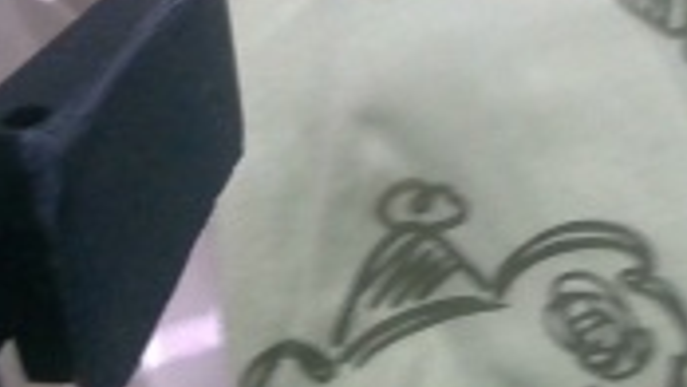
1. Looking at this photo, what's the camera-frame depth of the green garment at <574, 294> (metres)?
Roughly 0.148 m.
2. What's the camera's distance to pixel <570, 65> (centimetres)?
Approximately 15.1 cm.
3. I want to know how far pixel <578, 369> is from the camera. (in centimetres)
Maybe 14.6 cm.
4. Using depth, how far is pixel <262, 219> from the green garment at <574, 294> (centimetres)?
Close to 5.6 cm.
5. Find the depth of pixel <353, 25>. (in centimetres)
It's roughly 15.6 cm from the lens.
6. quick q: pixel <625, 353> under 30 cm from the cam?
Yes
